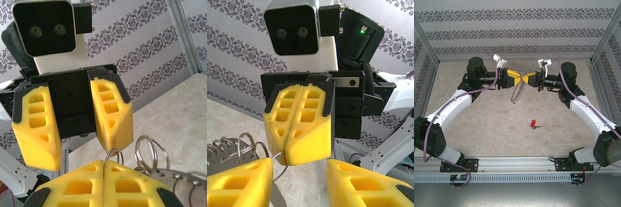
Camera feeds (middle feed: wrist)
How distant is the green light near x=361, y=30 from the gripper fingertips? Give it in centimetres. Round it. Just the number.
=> 18
